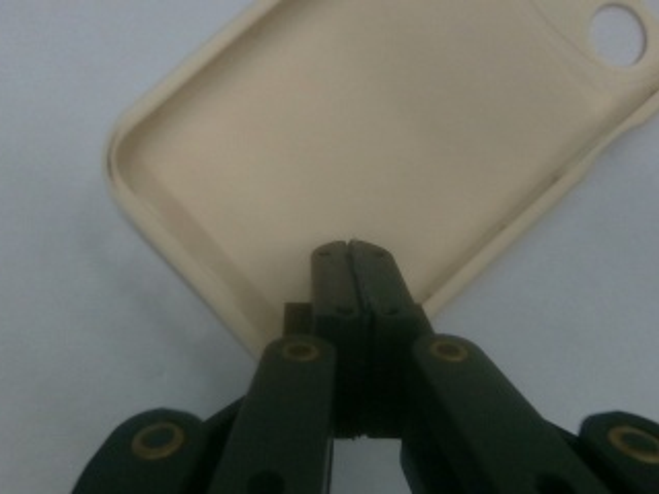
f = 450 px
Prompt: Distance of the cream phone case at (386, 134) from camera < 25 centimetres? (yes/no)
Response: Yes.

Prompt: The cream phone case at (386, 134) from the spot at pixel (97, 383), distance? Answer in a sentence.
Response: In the real scene, the cream phone case at (386, 134) and the spot at pixel (97, 383) are separated by 10 centimetres, point to point.

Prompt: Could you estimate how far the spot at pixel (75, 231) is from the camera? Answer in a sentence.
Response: In camera coordinates, the spot at pixel (75, 231) has a depth of 11 centimetres.

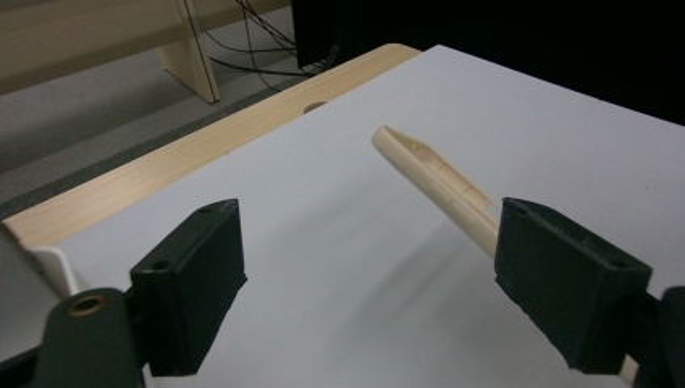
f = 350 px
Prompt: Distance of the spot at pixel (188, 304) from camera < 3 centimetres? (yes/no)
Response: No.

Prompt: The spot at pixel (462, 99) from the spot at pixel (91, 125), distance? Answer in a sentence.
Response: In the real scene, the spot at pixel (462, 99) and the spot at pixel (91, 125) are separated by 181 centimetres, point to point.

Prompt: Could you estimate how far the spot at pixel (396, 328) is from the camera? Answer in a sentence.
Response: In camera coordinates, the spot at pixel (396, 328) has a depth of 25 centimetres.

